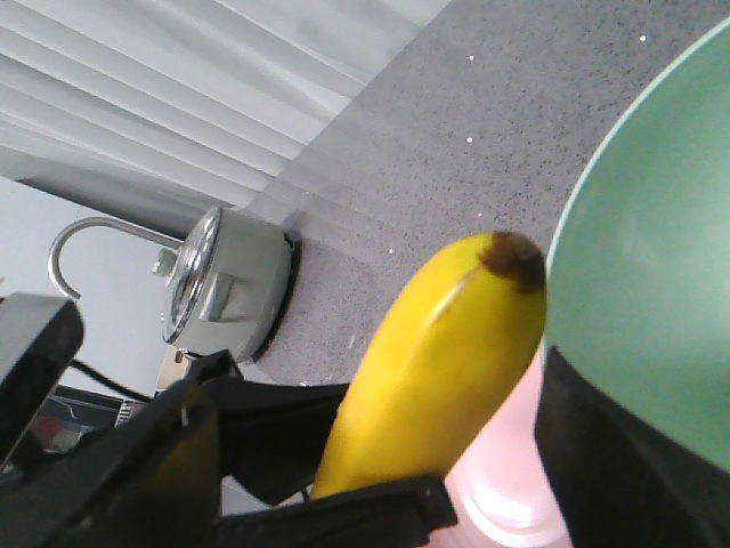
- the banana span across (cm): 3.7
